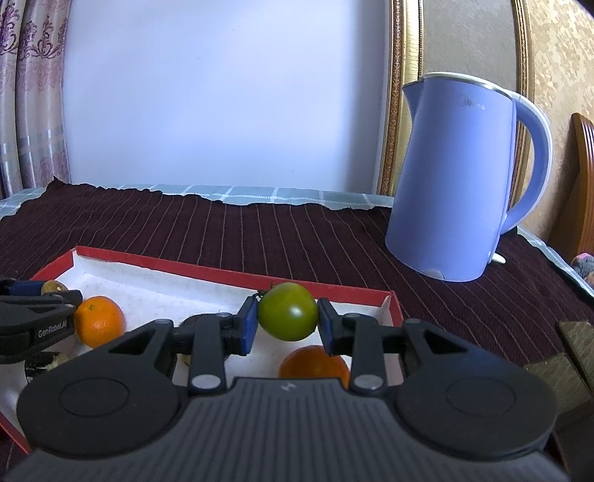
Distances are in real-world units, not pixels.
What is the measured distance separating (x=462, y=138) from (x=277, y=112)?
0.564 metres

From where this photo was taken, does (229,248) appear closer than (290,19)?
Yes

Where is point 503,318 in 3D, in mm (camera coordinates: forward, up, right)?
(213, -85, 222)

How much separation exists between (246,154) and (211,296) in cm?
62.0

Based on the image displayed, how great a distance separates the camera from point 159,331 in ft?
0.255

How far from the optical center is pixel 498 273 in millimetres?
287

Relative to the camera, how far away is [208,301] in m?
0.226

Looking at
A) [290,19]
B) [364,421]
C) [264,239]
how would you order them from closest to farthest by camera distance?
[364,421] < [264,239] < [290,19]

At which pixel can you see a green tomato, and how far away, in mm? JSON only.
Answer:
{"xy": [288, 311], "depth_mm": 127}

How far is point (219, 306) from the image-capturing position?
225mm

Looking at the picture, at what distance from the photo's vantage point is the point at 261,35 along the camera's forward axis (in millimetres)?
610

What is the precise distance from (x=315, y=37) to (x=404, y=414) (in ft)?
2.589

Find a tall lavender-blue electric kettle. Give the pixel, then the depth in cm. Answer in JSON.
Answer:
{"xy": [460, 178], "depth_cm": 24.9}

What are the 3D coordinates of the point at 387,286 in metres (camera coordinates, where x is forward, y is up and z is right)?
(0.271, -0.052, 0.103)

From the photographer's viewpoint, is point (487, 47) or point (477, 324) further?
point (487, 47)

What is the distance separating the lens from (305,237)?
36.1cm

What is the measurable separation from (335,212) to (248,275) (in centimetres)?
25.9

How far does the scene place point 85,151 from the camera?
2.780 feet

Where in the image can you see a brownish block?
(575, 352)

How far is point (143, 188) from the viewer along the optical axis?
508 mm
